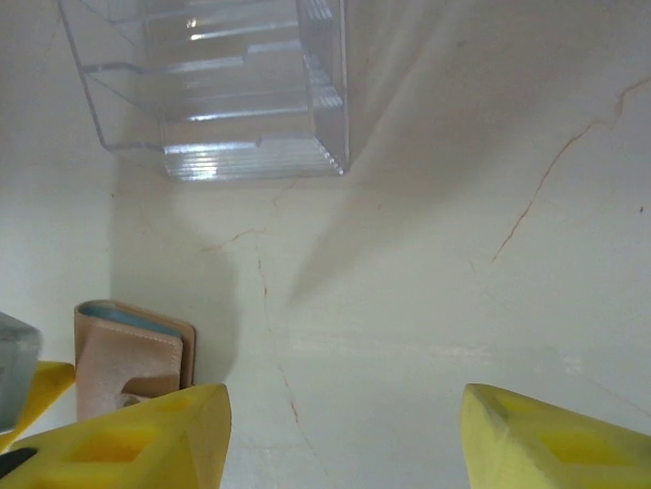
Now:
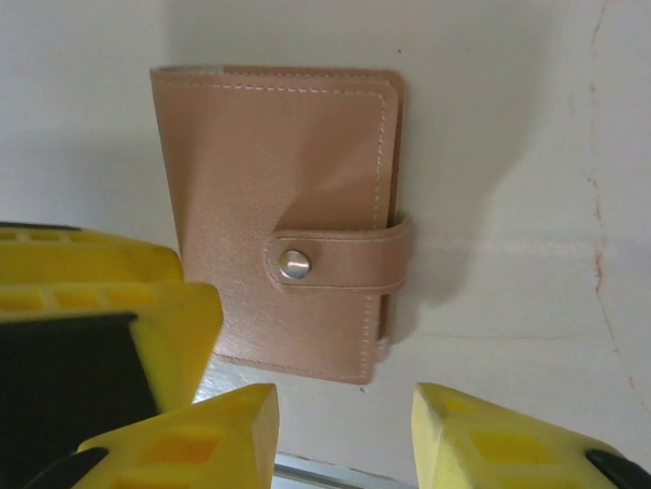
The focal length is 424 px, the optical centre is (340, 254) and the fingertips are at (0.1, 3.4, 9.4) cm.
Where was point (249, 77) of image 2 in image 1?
[110, 322]
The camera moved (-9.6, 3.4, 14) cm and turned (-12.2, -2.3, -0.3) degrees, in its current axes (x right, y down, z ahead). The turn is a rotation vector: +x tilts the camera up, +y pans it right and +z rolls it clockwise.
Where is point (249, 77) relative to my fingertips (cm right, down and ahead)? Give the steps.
Match in image 1: (110, 322)
Lens distortion: small
Without the rotation = (110, 322) rotated by (12.2, 2.3, 0.3) degrees = (134, 230)
Parallax in y = 230 - 77 = 153 px
Pixels from centre = 230 - 254 = -24 px
Depth = (focal length * move down - pixels from centre * move ahead) / parallax = (424 * 3.4 - (-24) * 14) / 153 = (1441.6 - (-336)) / 153 = 1777.6 / 153 = 11.6 cm
Right of the camera = (x - centre x) * depth / focal length = (249 - 340) * 11.6 / 424 = -2.5 cm
Down from the camera = (y - centre y) * depth / focal length = (77 - 254) * 11.6 / 424 = -4.8 cm
Offset = (right, down, depth) - fingertips = (-2.5, -4.8, 11.6) - (0.1, 3.4, 9.4) = (-2.6, -8.2, 2.2) cm
Would the fingertips close on that exact spot? no
